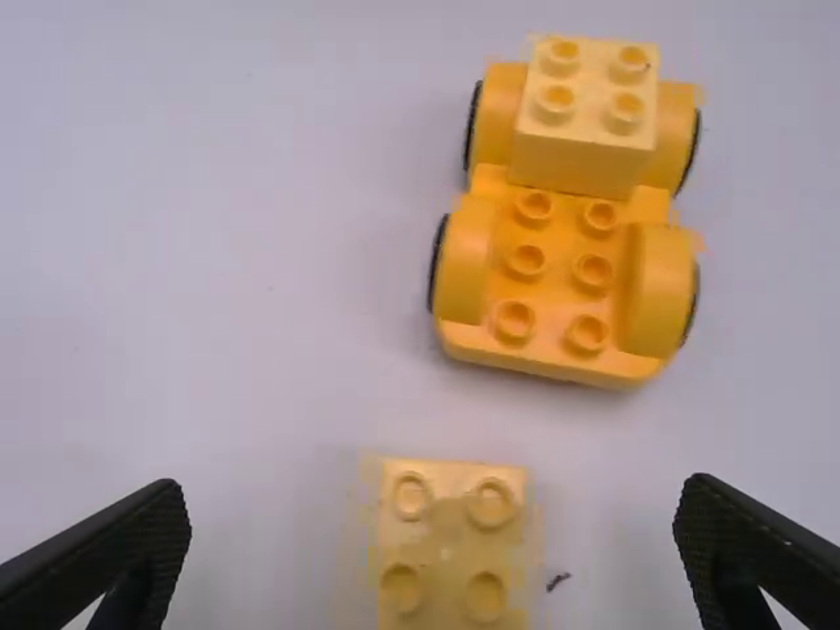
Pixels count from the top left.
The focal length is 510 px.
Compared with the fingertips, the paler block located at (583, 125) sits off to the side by 3.5 centimeters right.
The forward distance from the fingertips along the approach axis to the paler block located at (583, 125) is 5.7 centimeters.
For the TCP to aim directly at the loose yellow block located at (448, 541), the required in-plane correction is 0.3 centimeters right and 1.2 centimeters down.
